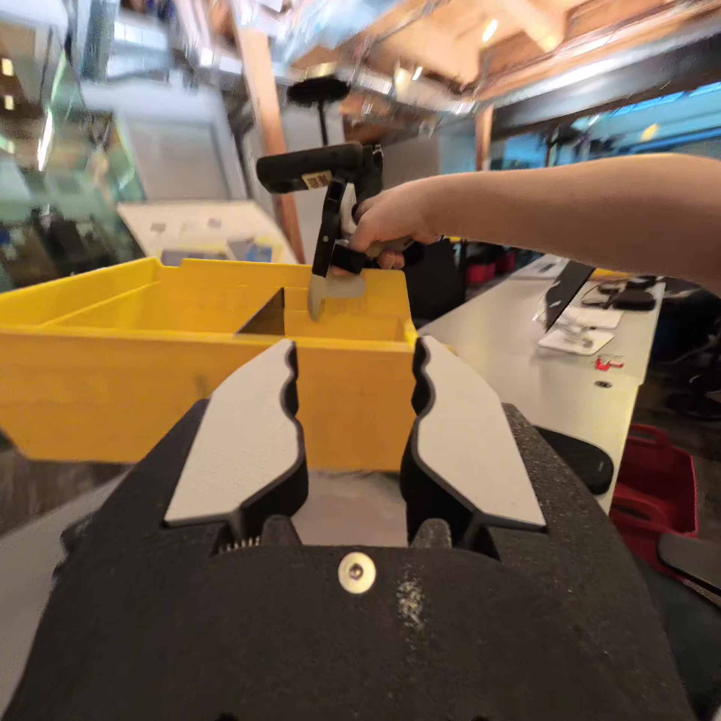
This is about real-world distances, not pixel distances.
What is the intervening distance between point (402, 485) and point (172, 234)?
677mm

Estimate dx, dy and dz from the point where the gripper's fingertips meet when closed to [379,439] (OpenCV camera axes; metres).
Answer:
(0.014, 0.060, 0.053)

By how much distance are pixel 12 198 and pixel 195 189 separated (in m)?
2.250

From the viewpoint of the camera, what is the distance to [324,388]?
0.174 metres

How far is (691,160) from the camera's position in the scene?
0.749 ft

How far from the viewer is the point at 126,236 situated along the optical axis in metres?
3.919

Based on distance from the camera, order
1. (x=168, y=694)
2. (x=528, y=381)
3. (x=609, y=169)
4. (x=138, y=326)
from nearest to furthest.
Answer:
(x=168, y=694), (x=609, y=169), (x=138, y=326), (x=528, y=381)

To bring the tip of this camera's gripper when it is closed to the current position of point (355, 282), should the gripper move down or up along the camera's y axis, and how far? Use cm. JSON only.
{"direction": "up", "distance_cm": 7.5}

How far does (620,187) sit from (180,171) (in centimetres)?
450.7

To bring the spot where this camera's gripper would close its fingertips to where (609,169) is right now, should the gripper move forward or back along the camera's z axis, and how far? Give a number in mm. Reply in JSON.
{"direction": "forward", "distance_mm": 99}

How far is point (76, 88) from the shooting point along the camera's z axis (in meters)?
2.600

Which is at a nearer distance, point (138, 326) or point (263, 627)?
point (263, 627)

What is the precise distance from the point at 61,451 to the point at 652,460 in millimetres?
1671

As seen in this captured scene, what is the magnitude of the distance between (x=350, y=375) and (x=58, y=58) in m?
3.324

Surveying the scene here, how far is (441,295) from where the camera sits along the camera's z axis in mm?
1849

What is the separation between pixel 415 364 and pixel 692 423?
2297 millimetres

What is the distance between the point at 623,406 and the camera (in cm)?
66.8

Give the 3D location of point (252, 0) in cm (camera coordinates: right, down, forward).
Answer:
(-81.5, -272.7, 229.2)

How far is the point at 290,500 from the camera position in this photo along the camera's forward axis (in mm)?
72

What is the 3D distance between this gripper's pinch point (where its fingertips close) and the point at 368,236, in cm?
18.8

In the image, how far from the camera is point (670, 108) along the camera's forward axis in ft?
14.980

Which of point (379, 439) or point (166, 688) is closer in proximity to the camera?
point (166, 688)

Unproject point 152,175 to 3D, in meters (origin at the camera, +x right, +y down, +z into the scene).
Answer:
(-2.293, -2.045, 3.337)

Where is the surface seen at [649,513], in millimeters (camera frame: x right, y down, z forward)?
(931, 492, 973)

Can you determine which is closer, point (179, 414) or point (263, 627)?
point (263, 627)

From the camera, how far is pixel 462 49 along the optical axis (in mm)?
4608

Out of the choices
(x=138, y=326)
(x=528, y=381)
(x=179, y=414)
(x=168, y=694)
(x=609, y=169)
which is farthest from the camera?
(x=528, y=381)
